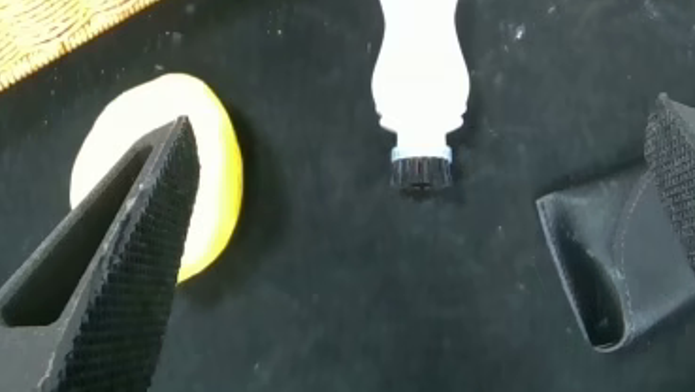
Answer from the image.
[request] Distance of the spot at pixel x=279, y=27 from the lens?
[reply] 11.8 inches
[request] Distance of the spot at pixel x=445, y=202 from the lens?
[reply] 11.2 inches
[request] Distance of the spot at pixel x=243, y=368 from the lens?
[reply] 10.7 inches
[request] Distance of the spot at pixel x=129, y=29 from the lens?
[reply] 11.7 inches
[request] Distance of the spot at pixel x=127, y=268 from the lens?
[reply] 3.5 inches
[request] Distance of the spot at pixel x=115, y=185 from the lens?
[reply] 3.9 inches
